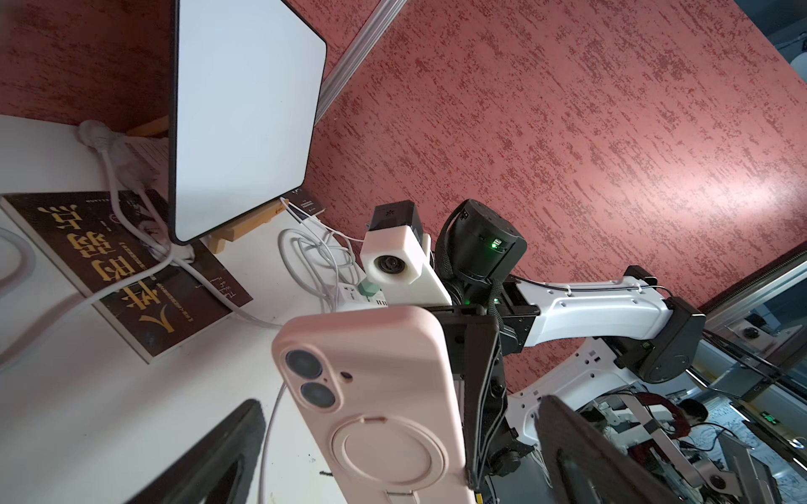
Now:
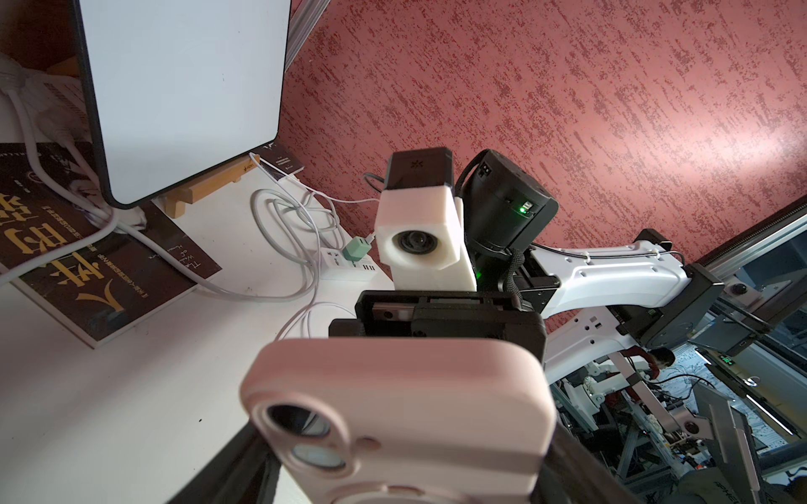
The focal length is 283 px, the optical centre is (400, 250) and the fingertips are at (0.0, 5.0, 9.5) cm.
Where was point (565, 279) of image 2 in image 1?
[545, 309]
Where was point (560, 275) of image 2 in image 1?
[540, 304]
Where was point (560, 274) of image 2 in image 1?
[541, 303]
